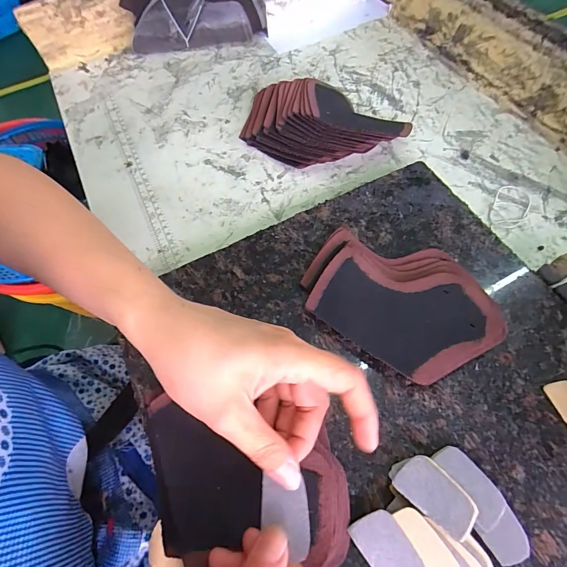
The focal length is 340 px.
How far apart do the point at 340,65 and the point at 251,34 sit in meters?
0.15

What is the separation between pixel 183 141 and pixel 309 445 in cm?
39.9

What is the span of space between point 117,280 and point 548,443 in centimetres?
31.9

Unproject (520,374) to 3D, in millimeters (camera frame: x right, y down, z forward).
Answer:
(187, 72, 269)

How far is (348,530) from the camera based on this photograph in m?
0.23

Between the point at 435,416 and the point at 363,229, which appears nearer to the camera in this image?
the point at 435,416

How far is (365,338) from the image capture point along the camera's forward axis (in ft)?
0.91

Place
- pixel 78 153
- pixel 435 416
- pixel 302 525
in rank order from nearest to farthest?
pixel 302 525
pixel 435 416
pixel 78 153

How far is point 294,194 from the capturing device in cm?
39.4

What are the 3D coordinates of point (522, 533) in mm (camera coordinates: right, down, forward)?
(155, 162, 221)

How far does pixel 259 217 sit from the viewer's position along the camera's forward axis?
0.38 meters

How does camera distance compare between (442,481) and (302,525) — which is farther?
(442,481)

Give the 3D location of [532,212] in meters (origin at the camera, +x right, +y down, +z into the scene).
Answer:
(0.263, -0.075, 0.360)

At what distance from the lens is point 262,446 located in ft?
0.63

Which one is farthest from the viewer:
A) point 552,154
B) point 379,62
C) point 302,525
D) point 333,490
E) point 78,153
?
point 379,62

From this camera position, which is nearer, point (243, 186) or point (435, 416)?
point (435, 416)

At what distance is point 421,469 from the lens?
23.5 cm

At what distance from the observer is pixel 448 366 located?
256 millimetres

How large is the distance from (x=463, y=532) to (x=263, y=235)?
0.911 ft

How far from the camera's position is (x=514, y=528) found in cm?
22.2

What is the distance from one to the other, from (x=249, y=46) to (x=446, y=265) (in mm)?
456

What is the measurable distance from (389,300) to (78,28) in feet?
1.93

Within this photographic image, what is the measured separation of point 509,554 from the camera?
217mm
